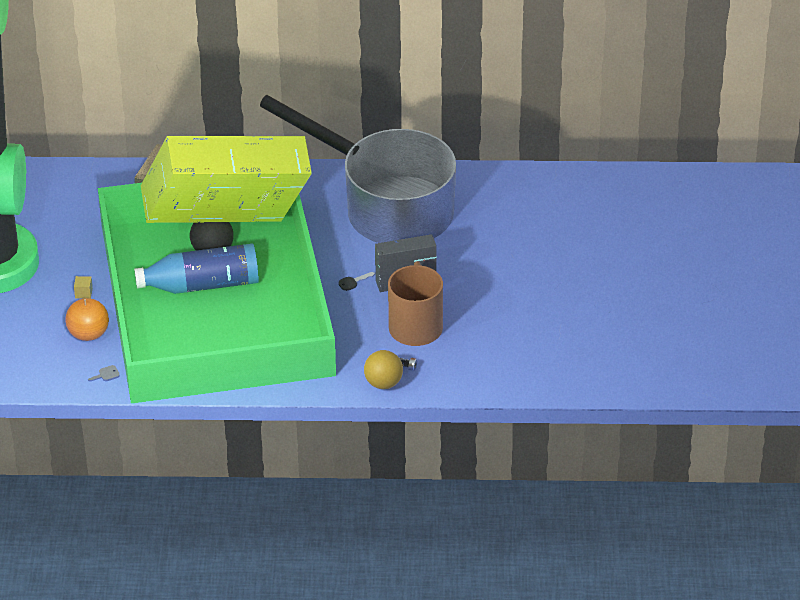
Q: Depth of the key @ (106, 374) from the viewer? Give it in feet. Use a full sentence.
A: Seen from the camera, the key @ (106, 374) lies at a depth of 13.6 ft.
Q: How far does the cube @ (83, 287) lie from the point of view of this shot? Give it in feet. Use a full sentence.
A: In this image, the depth of the cube @ (83, 287) is roughly 13.9 ft.
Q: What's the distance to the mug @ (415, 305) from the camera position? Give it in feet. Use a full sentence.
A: The depth of the mug @ (415, 305) is 13.5 ft.
